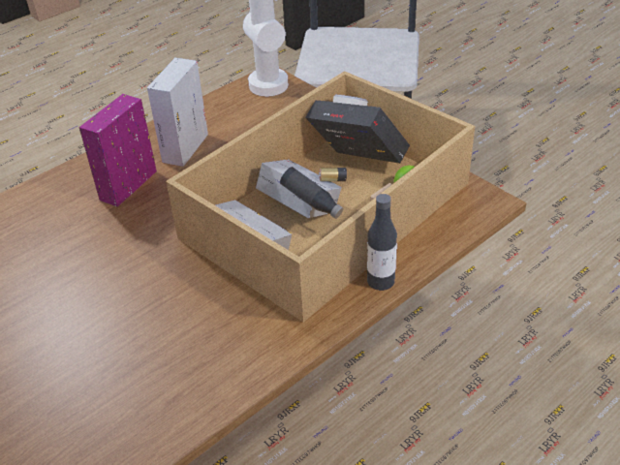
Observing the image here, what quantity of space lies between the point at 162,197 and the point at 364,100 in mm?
556

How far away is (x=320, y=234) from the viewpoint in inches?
71.90

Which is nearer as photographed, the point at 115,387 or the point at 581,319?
the point at 115,387

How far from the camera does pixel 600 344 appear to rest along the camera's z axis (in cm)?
245.7

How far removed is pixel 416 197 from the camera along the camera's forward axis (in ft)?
5.803

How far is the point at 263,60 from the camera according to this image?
2228 millimetres

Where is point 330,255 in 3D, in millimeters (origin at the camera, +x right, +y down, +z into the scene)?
(42, 46, 1595)

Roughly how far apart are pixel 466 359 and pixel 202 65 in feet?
6.900

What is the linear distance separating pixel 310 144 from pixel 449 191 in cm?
39.3

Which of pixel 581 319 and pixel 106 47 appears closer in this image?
pixel 581 319

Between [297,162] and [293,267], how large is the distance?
554 millimetres

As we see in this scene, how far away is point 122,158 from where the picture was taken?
1.894 metres

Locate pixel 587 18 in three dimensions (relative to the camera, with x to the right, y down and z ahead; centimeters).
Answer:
(141.9, -109.2, 403.4)

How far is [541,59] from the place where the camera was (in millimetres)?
3752

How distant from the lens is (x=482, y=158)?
125.68 inches

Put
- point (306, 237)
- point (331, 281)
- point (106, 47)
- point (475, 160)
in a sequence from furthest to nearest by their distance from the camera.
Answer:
1. point (106, 47)
2. point (475, 160)
3. point (306, 237)
4. point (331, 281)

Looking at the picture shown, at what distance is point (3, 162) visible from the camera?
3.301m
